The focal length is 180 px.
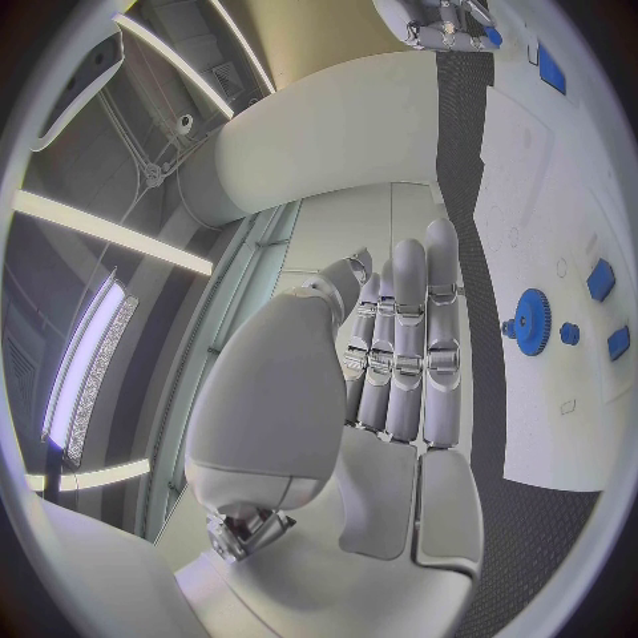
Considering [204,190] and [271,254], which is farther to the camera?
[271,254]

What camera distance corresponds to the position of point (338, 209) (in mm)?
1514

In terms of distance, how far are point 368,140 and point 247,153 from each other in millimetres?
884

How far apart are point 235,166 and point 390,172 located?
3.864 ft

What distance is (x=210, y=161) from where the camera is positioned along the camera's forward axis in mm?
1167

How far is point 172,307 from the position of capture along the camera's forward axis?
157.5cm

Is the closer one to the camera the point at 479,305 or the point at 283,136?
the point at 479,305

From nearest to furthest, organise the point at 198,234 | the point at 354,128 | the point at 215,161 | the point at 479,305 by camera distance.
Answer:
the point at 479,305 → the point at 354,128 → the point at 215,161 → the point at 198,234

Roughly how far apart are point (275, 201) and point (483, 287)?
1.488 meters

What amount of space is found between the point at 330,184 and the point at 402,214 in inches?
24.16

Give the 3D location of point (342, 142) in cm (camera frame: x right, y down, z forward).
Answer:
(12.4, -87.3, 90.2)

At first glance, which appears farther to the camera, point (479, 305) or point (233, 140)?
point (233, 140)

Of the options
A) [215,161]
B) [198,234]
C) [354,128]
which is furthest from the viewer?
[198,234]

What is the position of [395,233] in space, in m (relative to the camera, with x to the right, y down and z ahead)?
(0.554, -0.530, 1.241)

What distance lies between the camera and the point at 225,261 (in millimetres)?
1753

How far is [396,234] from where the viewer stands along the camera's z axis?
1231mm

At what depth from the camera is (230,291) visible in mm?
1878

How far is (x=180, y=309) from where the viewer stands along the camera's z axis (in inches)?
64.67

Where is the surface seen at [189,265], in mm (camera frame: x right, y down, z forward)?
(-1086, -365, 1221)

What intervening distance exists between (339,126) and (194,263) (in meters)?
1.362

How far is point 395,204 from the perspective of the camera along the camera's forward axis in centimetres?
134.8

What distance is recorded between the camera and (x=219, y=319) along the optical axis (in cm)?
181.2

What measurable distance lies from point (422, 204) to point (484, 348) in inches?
55.61
